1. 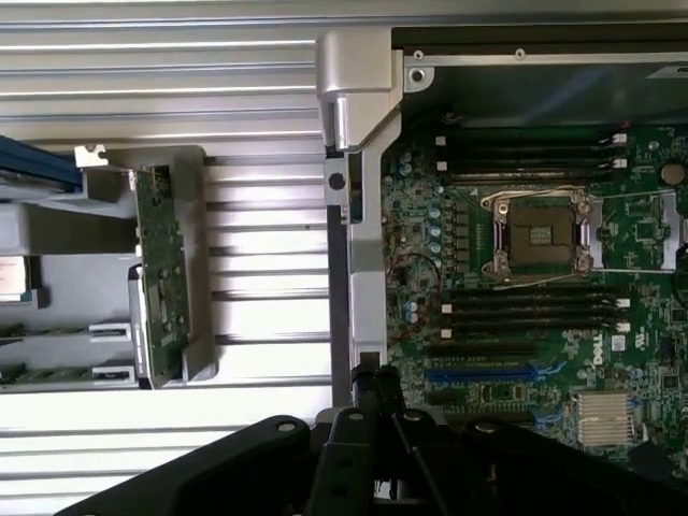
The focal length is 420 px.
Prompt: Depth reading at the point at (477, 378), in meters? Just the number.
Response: 0.360

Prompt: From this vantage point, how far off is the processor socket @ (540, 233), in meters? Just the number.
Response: 0.356

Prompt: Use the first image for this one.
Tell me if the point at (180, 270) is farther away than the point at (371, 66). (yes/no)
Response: Yes.

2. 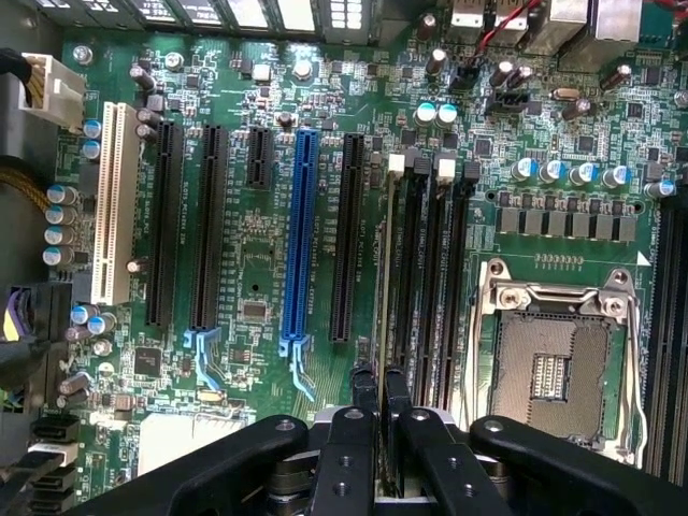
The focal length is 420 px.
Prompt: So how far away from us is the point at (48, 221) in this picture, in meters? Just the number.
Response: 0.183

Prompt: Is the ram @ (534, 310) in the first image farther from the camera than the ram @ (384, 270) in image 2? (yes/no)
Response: Yes.

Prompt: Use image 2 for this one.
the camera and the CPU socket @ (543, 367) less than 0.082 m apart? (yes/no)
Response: No.

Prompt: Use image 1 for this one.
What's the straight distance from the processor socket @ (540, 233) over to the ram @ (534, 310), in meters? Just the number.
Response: 0.065

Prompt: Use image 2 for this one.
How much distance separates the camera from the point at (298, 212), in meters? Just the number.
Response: 0.182

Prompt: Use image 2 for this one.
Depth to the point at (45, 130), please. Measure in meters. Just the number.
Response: 0.187

